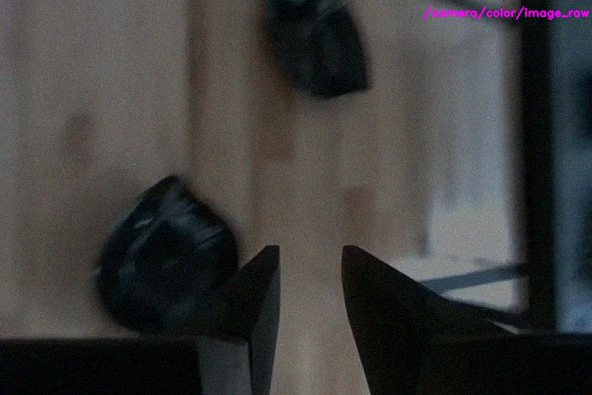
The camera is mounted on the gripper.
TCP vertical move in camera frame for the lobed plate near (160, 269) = down
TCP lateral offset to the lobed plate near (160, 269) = 3.2 inches to the left
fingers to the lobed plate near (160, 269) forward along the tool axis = 3.3 inches
